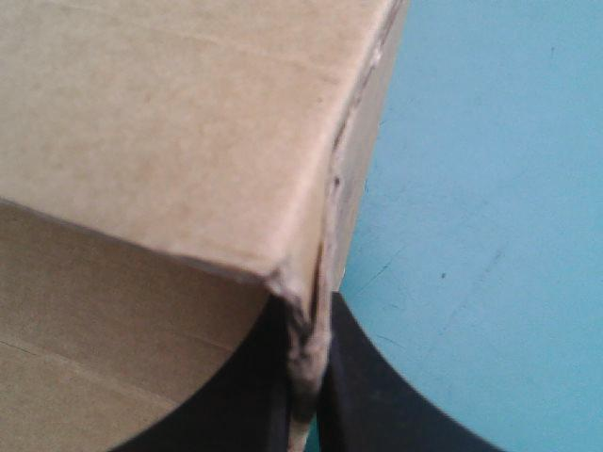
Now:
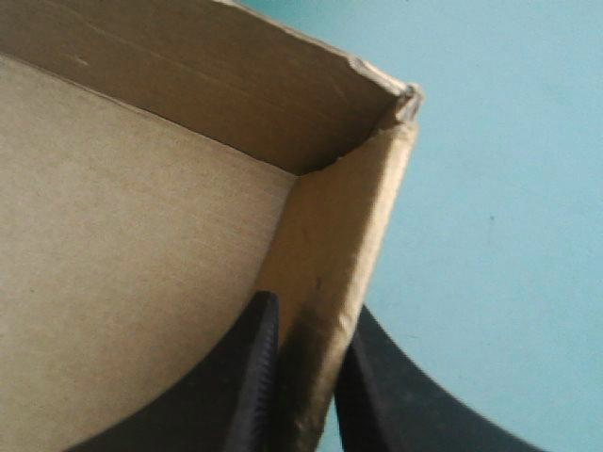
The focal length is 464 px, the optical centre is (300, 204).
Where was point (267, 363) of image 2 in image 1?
on the gripper
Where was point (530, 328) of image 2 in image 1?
[587, 121]
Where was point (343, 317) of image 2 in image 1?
moved
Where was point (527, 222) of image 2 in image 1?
[589, 51]
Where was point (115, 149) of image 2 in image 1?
out of view
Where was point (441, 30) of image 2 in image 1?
out of view
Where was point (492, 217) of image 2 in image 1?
[563, 47]
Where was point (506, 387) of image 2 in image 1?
[567, 157]
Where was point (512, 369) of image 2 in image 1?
[571, 146]
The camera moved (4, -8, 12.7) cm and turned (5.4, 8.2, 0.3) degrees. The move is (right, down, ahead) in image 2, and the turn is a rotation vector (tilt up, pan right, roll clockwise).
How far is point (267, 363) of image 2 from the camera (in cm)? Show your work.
In image 1: it moves with the camera, so can't triangulate
Depth ≈ 9.3 cm
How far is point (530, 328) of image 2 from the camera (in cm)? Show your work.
In image 1: (587, 121)
Lens distortion: small
Without the rotation = (587, 121) rotated by (-5.4, -8.2, -0.3) degrees = (499, 169)
Disparity in y = 169 - 328 = -159 px
Pixels from centre = 169 - 204 = -35 px
Depth = (focal length × move down - pixels from centre × move ahead) / disparity = (464 × (-8) - (-35) × 12.7) / (-159) = (-3712 - (-444.5)) / (-159) = -3267.5 / (-159) = 20.6 cm
